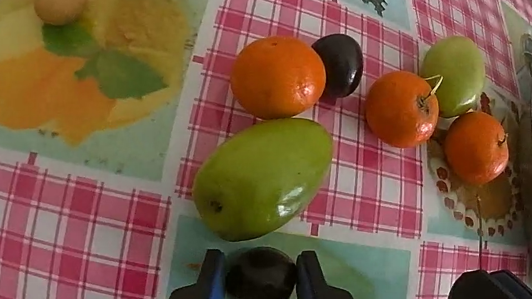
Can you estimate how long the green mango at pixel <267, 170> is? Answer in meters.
about 0.056 m

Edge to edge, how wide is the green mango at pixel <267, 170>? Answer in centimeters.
about 3.4 cm

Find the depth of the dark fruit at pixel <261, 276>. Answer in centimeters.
about 11.4 cm

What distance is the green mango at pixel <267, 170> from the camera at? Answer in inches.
about 4.3 in

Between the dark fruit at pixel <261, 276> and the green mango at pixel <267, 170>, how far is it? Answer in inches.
about 1.5 in

